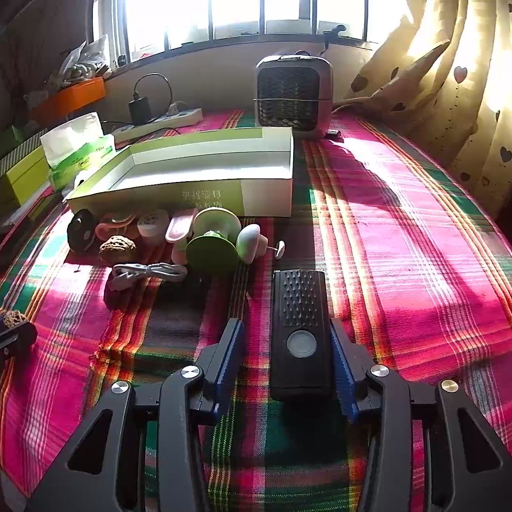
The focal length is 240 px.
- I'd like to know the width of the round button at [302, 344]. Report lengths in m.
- 0.013 m.
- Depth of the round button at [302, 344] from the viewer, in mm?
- 101 mm.
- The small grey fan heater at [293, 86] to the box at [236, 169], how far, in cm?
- 15.5 cm.
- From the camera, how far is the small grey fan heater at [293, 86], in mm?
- 267 mm.
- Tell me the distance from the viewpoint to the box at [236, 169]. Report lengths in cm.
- 25.4 cm.
